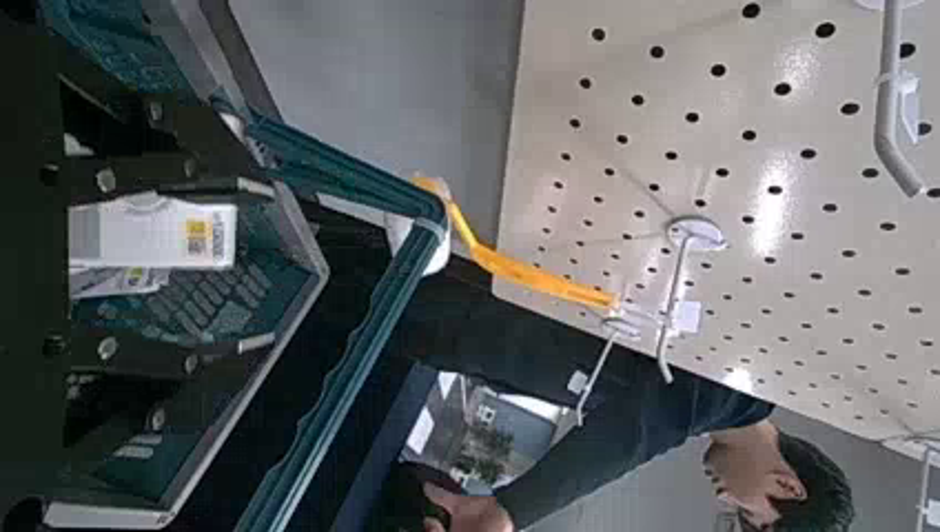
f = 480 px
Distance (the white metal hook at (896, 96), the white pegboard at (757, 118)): 105 mm.
